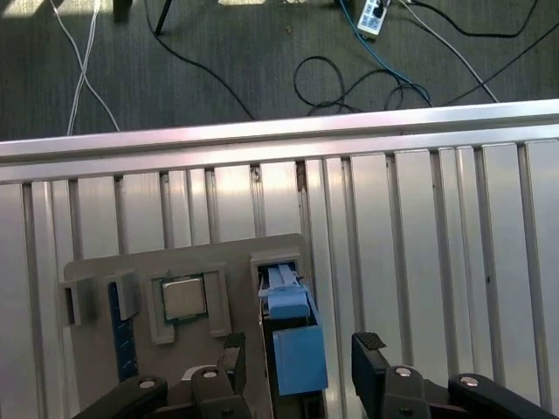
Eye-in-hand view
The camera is 304 millimetres above the work surface.
